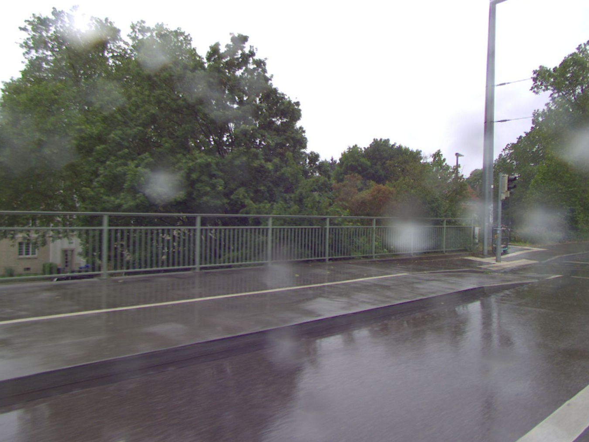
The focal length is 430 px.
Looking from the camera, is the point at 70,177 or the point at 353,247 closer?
the point at 353,247

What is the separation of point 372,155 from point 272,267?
46236mm

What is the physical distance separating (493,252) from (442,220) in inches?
115

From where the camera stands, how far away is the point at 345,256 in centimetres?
1349

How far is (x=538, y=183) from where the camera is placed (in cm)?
3044

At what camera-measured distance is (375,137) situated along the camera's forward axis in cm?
5407

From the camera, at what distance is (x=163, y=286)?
9.08m

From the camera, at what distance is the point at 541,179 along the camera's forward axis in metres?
30.2

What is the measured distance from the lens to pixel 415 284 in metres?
9.08

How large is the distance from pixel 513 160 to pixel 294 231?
71848 millimetres

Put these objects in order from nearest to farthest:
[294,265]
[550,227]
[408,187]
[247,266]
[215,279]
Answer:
[215,279] → [247,266] → [294,265] → [408,187] → [550,227]

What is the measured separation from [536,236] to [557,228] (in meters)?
3.89

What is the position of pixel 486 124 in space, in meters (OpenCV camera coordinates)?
(8.94, -4.31, 20.52)

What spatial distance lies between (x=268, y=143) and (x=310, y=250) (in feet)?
22.6

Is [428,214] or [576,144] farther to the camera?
[576,144]

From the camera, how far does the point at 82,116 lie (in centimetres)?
2586

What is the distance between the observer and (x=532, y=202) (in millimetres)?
31099

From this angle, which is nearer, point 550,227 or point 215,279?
point 215,279

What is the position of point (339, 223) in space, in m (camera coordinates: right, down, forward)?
(1.35, 0.07, 13.17)

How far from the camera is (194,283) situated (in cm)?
836

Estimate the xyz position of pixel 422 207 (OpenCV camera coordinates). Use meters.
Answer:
(5.19, -0.54, 17.80)

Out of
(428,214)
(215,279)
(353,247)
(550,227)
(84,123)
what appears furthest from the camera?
(550,227)

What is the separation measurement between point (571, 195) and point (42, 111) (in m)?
33.1
